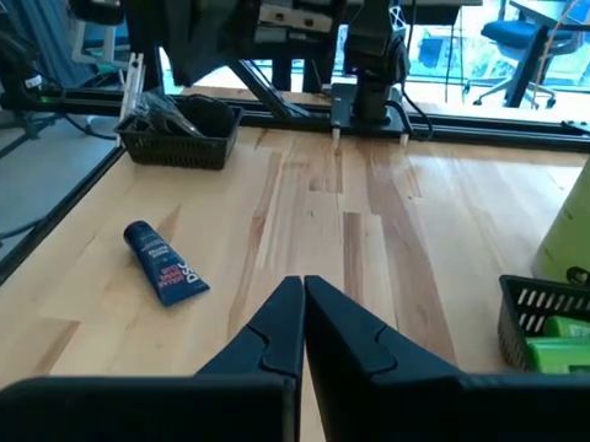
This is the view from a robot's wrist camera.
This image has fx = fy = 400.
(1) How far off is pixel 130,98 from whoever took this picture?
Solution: About 58.7 cm from the camera.
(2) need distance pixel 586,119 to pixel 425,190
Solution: The distance is about 38.6 cm.
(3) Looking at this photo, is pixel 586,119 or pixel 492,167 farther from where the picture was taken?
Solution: The more distant is pixel 586,119.
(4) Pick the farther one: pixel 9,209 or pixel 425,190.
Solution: Pixel 9,209 lies farther out.
